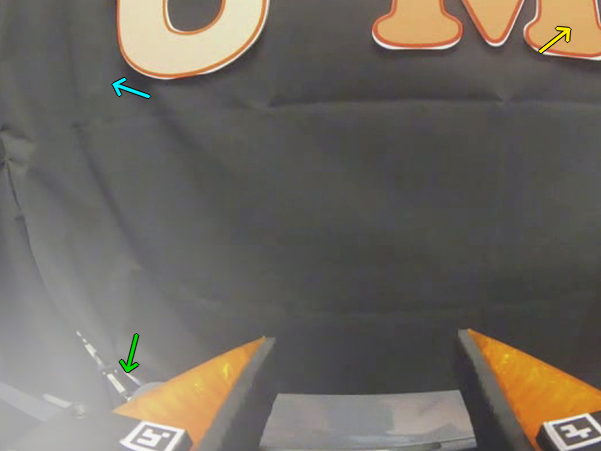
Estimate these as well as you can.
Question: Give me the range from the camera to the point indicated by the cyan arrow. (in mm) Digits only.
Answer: 551

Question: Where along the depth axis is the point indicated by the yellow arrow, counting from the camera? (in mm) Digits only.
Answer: 358

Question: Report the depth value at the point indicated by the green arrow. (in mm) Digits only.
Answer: 793

